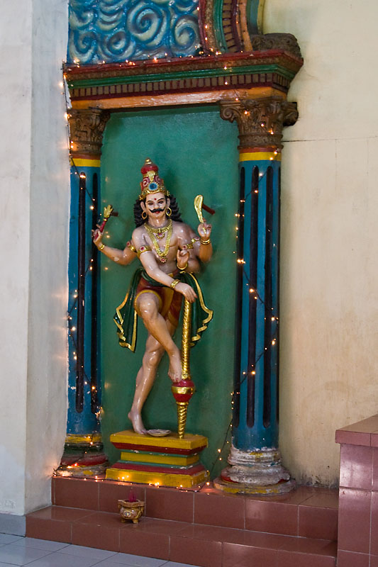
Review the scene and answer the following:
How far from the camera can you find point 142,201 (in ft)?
19.4

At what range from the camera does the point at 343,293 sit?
5633 mm

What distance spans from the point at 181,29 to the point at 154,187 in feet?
3.64

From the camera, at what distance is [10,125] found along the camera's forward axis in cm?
586

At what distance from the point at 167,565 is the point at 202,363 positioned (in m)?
1.46

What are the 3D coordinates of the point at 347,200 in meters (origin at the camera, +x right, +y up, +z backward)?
(1.03, 0.54, -5.62)

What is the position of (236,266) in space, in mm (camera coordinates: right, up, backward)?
(323, 113, -5879)

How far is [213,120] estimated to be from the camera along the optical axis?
6031 millimetres

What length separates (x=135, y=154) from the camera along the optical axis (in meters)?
6.27

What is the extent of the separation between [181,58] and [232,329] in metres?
1.87

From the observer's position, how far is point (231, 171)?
19.6 feet

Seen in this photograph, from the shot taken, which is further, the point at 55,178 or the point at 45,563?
the point at 55,178

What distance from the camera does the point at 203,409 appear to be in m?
6.02

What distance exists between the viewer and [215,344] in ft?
19.7

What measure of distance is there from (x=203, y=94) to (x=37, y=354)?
209cm

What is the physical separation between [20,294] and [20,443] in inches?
39.1

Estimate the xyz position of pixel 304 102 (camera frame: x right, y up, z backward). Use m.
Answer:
(0.77, 1.21, -5.78)

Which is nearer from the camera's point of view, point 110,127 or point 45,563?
point 45,563

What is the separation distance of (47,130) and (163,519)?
274 cm

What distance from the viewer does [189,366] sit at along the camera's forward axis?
19.5ft
